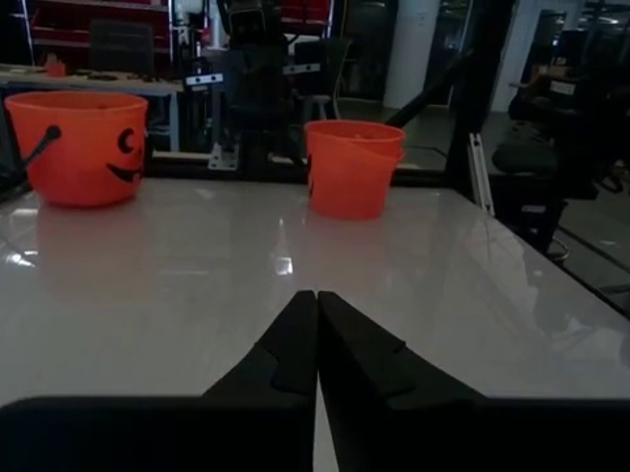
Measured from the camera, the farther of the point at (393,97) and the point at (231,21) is the point at (393,97).
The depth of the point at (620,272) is 255 cm.
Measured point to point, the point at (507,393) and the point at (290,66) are 44 cm apart.
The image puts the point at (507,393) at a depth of 32 cm.
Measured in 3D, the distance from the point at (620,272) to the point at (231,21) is 277 cm.
